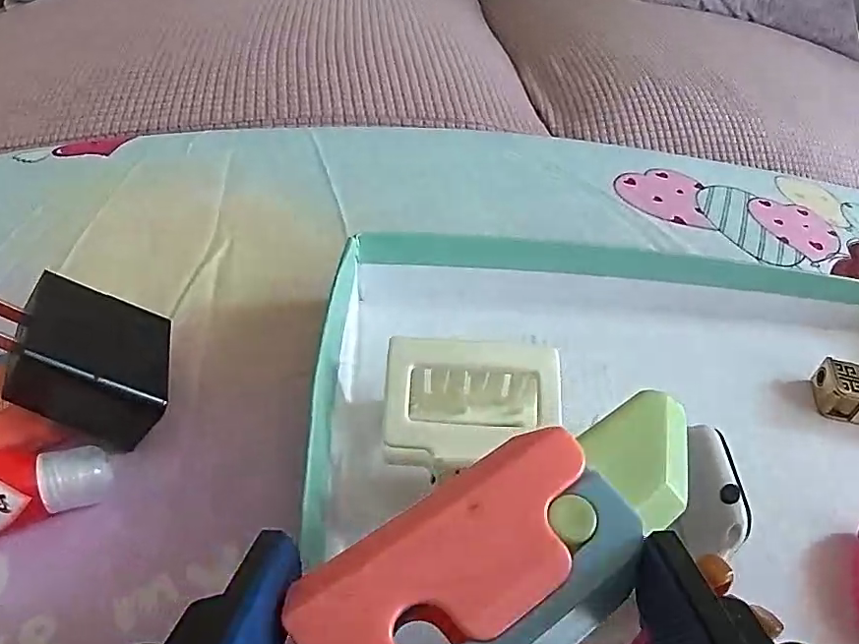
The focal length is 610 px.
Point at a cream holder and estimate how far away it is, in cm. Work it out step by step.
Location: (471, 398)
Endpoints: (382, 406), (560, 412)
Apparent size = √((560 − 382)² + (412 − 406)²) = 178 px
Real size ≈ 5.1 cm
Distance = focal length × real size / apparent size = 610 × 5.1 / 178 = 17.5 cm
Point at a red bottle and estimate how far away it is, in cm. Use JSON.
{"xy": [4, 497], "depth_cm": 14.4}
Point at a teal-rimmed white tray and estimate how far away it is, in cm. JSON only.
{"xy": [324, 418], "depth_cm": 16.8}
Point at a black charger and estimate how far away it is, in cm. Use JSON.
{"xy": [88, 359], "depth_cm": 15.6}
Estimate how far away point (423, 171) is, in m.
0.290
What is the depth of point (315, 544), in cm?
14.7
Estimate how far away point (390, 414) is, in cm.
16.7
